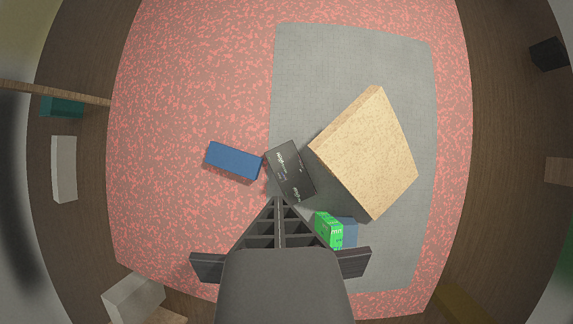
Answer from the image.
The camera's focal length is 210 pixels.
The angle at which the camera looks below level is 84 deg.
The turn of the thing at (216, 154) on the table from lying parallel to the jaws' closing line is 20 deg.
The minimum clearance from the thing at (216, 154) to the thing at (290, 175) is 0.8 centimetres.
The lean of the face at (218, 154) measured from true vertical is 90 deg.
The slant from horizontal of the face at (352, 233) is 0 deg.
